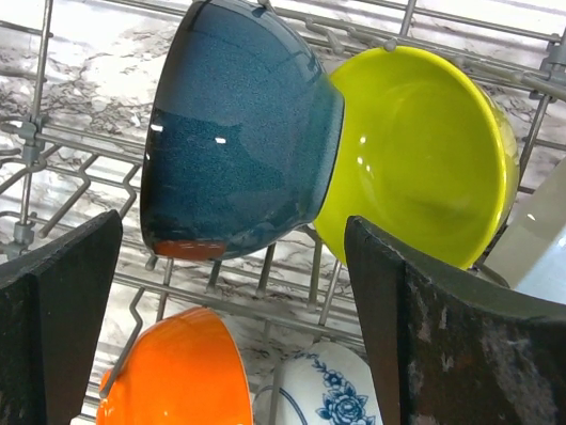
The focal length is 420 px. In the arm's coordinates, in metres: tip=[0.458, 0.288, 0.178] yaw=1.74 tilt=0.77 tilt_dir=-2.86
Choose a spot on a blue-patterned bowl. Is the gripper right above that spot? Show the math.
Blue-patterned bowl: at (247, 117)
Going straight down, the gripper lands at: (232, 222)
Error right in the image ~ 0.007 m
Error up in the image ~ 0.038 m
Image right, in the arm's axes = (cos(yaw), sin(yaw)) = (cos(1.74), sin(1.74)) = (-0.168, 0.986)
Image up, in the arm's axes = (-sin(yaw), cos(yaw)) = (-0.986, -0.168)
Move = error right * image right + error up * image up = 0.007 * (-0.168, 0.986) + 0.038 * (-0.986, -0.168) = (-0.039, 0.001) m
Target = tip + move = (0.458, 0.288) + (-0.039, 0.001) = (0.419, 0.289) m
Length of the move = sqrt((-0.039)**2 + 0.001**2) = 0.039 m
Lined up (within 0.02 m)? 0.039 >= 0.02, so no
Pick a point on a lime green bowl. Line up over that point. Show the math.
Lime green bowl: at (427, 166)
Going straight down, the gripper lands at: (232, 222)
Error right in the image ~ 0.093 m
Error up in the image ~ 0.015 m
Image right, in the arm's axes = (cos(yaw), sin(yaw)) = (cos(1.74), sin(1.74)) = (-0.168, 0.986)
Image up, in the arm's axes = (-sin(yaw), cos(yaw)) = (-0.986, -0.168)
Move = error right * image right + error up * image up = 0.093 * (-0.168, 0.986) + 0.015 * (-0.986, -0.168) = (-0.030, 0.089) m
Target = tip + move = (0.458, 0.288) + (-0.030, 0.089) = (0.428, 0.377) m
Length of the move = sqrt((-0.030)**2 + 0.089**2) = 0.094 m
Already lined up (within 0.02 m)? 0.094 >= 0.02, so no
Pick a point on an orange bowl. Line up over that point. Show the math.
Orange bowl: at (183, 376)
Going straight down, the gripper lands at: (232, 222)
Error right in the image ~ -0.034 m
Error up in the image ~ -0.092 m
Image right, in the arm's axes = (cos(yaw), sin(yaw)) = (cos(1.74), sin(1.74)) = (-0.168, 0.986)
Image up, in the arm's axes = (-sin(yaw), cos(yaw)) = (-0.986, -0.168)
Move = error right * image right + error up * image up = -0.034 * (-0.168, 0.986) + (-0.092) * (-0.986, -0.168) = (0.096, -0.018) m
Target = tip + move = (0.458, 0.288) + (0.096, -0.018) = (0.554, 0.270) m
Length of the move = sqrt(0.096**2 + (-0.018)**2) = 0.098 m
Already lined up (within 0.02 m)? 0.098 >= 0.02, so no
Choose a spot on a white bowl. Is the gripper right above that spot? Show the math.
White bowl: at (327, 387)
Going straight down, the gripper lands at: (232, 222)
Error right in the image ~ 0.040 m
Error up in the image ~ -0.103 m
Image right, in the arm's axes = (cos(yaw), sin(yaw)) = (cos(1.74), sin(1.74)) = (-0.168, 0.986)
Image up, in the arm's axes = (-sin(yaw), cos(yaw)) = (-0.986, -0.168)
Move = error right * image right + error up * image up = 0.040 * (-0.168, 0.986) + (-0.103) * (-0.986, -0.168) = (0.095, 0.057) m
Target = tip + move = (0.458, 0.288) + (0.095, 0.057) = (0.553, 0.345) m
Length of the move = sqrt(0.095**2 + 0.057**2) = 0.111 m
Lined up (within 0.02 m)? 0.111 >= 0.02, so no
